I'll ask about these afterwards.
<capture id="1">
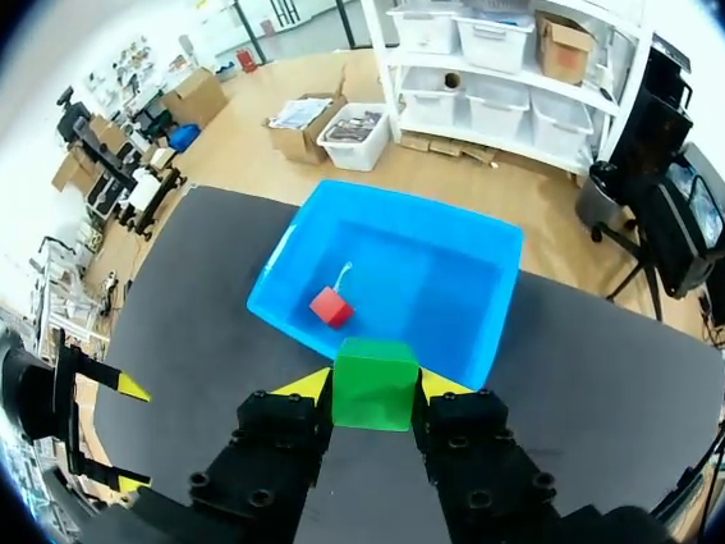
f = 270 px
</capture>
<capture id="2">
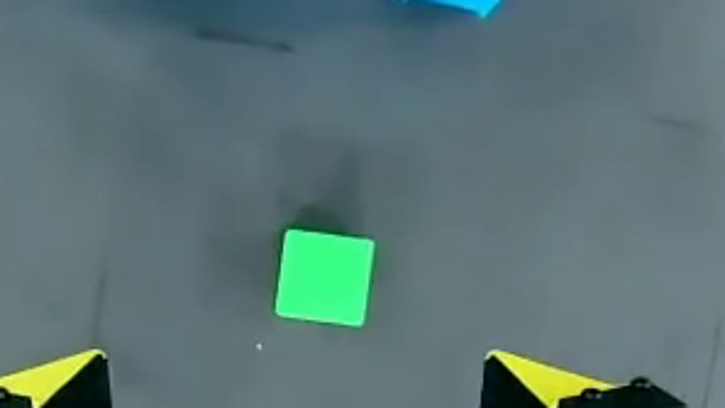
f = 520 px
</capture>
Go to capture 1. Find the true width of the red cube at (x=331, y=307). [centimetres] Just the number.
4.0

